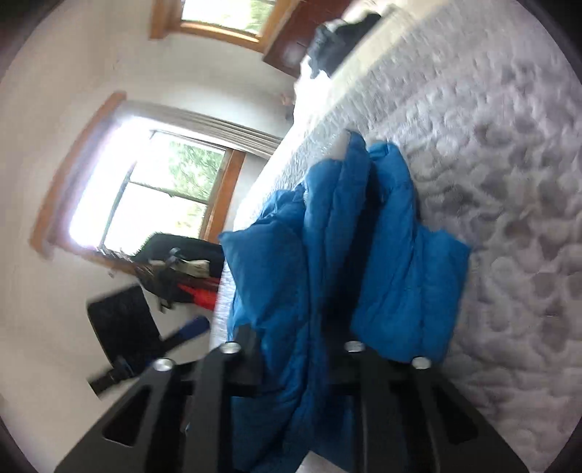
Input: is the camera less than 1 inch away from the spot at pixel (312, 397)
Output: no
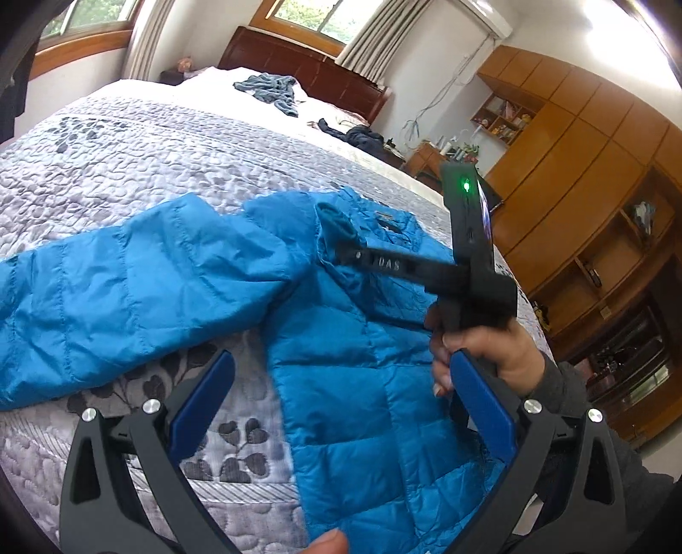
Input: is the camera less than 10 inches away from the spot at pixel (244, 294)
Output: yes
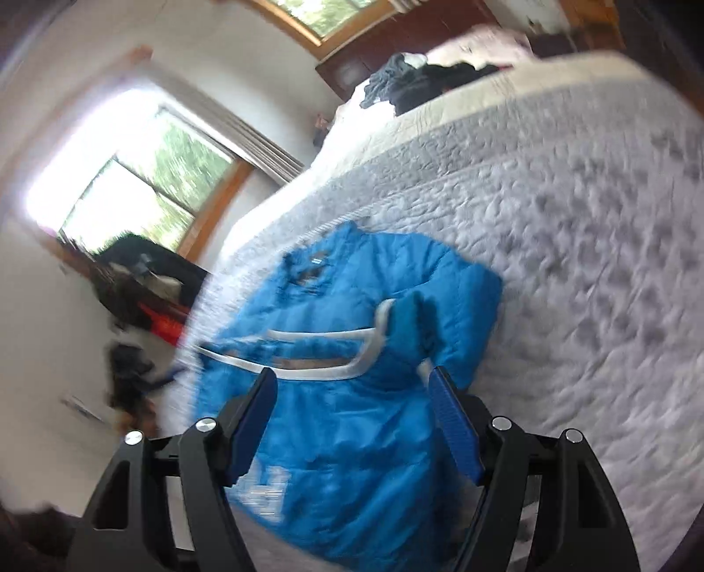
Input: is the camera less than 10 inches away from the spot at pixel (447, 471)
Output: yes
